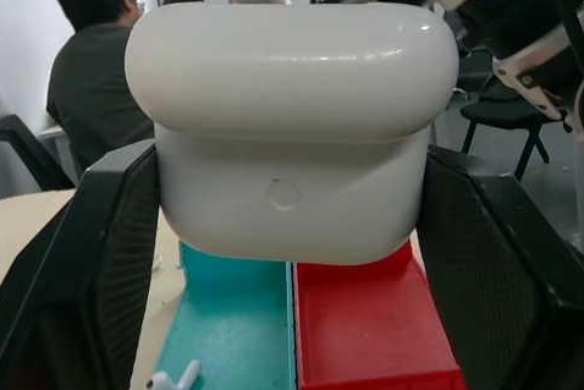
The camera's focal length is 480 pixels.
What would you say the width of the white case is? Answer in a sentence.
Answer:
Side to side, the width of the white case is about 5.1 cm.
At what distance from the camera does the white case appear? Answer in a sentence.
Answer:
Relative to the camera, the white case sits at a depth of 8.0 cm.
